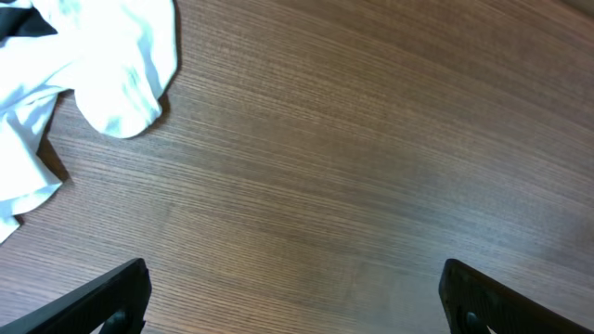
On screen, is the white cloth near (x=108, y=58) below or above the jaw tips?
above

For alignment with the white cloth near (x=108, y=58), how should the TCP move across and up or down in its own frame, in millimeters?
left by 132 mm and up by 49 mm

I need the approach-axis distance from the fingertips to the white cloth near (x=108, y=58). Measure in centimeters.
15.0 cm

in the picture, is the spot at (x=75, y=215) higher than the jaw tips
yes

